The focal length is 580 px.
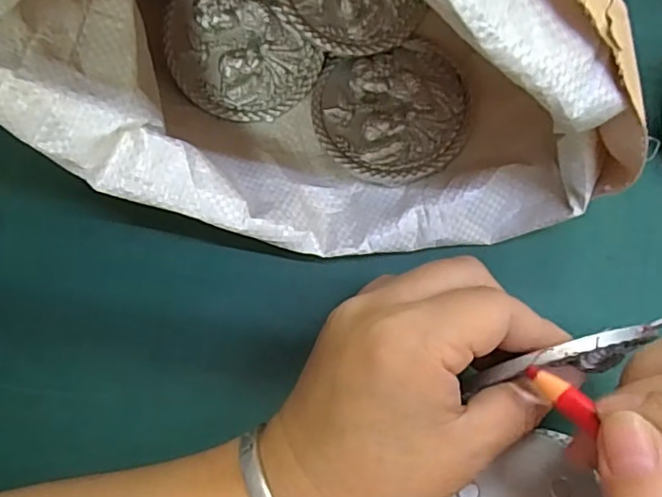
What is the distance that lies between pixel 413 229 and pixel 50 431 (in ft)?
0.61

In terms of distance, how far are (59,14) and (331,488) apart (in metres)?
0.18

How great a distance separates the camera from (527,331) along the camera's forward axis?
18.9cm

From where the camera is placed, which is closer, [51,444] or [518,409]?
[518,409]

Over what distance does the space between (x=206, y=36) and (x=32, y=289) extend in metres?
0.14

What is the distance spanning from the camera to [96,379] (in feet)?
0.83

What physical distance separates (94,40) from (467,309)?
6.27 inches

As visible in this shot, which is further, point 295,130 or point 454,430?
point 295,130

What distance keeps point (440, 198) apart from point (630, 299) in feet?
0.33

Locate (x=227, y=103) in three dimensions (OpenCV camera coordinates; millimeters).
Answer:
(-49, -67, 276)

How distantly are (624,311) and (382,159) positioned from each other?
13.0cm

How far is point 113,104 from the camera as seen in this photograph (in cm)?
20.4

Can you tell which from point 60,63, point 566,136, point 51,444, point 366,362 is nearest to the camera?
point 366,362

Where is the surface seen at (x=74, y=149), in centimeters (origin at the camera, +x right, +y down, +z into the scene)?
(-9.0, -3.5, 20.5)

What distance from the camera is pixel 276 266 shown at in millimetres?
267

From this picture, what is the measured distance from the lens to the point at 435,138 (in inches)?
10.59

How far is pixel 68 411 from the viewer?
0.826 ft

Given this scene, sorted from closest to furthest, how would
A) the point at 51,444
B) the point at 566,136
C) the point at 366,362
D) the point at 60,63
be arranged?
the point at 366,362, the point at 60,63, the point at 566,136, the point at 51,444

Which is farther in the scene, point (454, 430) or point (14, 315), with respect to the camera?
point (14, 315)

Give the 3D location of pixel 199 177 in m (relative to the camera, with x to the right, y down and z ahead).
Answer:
(-0.051, -0.027, 0.227)

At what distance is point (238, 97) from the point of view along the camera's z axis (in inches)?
10.88

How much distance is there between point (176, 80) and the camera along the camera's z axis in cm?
27.2

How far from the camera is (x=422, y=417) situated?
17.0 centimetres
